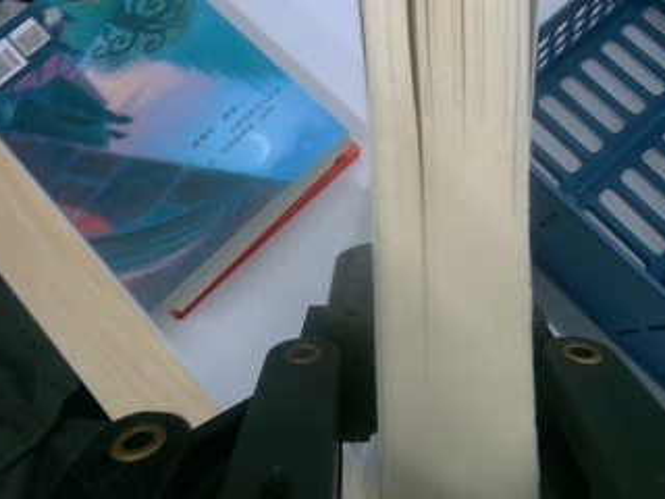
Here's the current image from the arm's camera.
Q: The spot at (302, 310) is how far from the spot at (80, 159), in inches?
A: 7.0 inches
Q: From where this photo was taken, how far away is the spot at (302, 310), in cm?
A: 31.5 centimeters
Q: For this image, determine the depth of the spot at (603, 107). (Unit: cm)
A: 32.3 centimeters
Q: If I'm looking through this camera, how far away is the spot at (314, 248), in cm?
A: 32.4 centimeters
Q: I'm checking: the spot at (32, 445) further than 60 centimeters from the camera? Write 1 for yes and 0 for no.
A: 0
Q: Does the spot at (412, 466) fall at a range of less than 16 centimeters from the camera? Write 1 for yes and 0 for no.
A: 1
